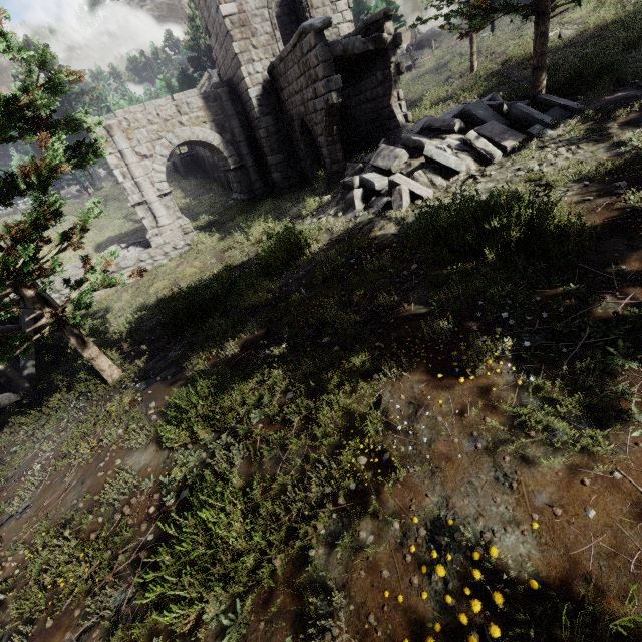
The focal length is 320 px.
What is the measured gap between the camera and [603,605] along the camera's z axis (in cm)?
190

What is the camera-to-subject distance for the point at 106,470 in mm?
4926

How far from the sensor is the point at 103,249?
22.6 m

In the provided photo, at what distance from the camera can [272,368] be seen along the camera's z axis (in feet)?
17.0

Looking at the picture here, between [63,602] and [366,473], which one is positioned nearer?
[366,473]

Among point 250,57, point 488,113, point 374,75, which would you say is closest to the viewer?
point 488,113

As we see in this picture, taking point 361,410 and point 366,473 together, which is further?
point 361,410

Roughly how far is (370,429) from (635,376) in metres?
2.34

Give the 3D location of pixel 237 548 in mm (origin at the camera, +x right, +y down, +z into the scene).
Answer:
(-765, 2076, 2934)

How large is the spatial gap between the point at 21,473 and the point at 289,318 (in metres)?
6.30

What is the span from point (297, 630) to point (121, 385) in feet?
22.3

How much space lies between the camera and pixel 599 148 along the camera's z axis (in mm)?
6191

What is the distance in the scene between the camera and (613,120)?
6793 mm

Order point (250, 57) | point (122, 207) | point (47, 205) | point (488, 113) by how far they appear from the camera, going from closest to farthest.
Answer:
point (47, 205), point (488, 113), point (250, 57), point (122, 207)

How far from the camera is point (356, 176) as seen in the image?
1026cm

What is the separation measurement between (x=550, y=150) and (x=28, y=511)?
461 inches

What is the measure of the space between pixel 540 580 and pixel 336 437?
193cm

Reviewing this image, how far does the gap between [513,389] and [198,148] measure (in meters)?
35.4

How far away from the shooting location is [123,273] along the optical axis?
277 inches

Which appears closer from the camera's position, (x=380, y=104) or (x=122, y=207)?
(x=380, y=104)

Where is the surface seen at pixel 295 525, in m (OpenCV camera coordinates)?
(-0.23, 1.85, 2.90)

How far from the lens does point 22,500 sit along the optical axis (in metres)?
5.40

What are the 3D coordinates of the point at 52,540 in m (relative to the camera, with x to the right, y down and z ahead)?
(-3.42, 2.79, 4.09)
